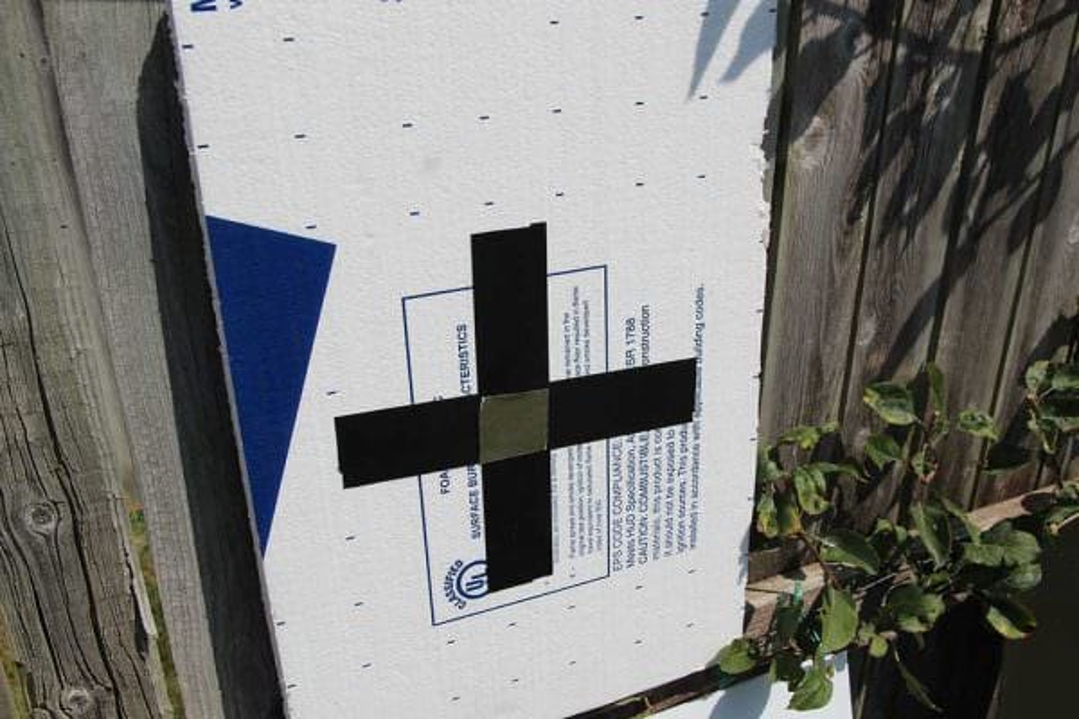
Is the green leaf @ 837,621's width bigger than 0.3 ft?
nope

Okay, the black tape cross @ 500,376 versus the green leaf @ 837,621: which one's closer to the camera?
black tape cross

